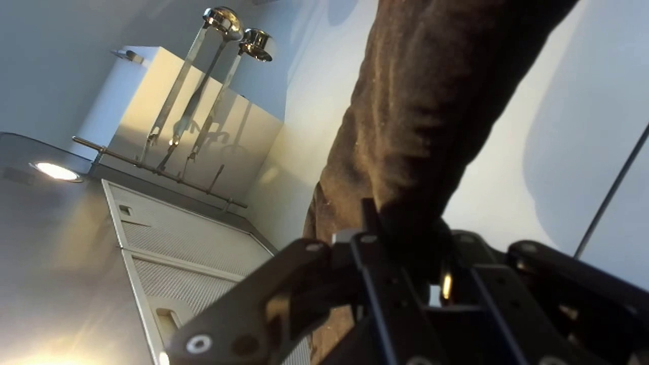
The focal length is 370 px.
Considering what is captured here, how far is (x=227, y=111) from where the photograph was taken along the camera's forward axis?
0.84 meters

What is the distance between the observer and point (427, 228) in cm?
14.1

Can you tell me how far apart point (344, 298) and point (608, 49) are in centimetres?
50.5

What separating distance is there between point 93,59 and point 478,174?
1.23 metres

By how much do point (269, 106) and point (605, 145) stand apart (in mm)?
788

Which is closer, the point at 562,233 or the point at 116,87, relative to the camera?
the point at 562,233

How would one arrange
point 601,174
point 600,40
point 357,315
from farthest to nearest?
point 600,40 → point 601,174 → point 357,315

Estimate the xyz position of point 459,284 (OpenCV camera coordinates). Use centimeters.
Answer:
(4.0, 3.0, 11.3)

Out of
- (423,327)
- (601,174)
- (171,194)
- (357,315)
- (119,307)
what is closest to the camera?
(423,327)

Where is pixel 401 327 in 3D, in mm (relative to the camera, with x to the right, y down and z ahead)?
(16, 30, 78)

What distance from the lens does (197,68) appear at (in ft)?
2.48

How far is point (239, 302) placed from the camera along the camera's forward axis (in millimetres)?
94

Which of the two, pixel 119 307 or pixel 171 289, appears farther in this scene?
pixel 171 289

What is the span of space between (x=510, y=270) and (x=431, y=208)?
0.04 m

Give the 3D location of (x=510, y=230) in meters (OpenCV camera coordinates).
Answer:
(0.221, 0.057, 0.449)

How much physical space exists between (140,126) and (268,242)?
344mm

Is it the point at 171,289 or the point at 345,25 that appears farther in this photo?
the point at 345,25

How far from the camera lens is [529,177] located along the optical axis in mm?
455

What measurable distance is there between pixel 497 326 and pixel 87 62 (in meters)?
1.41

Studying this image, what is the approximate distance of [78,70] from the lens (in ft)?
3.83

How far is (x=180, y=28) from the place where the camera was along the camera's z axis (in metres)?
1.30

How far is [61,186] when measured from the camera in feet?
1.61

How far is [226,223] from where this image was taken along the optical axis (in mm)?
749
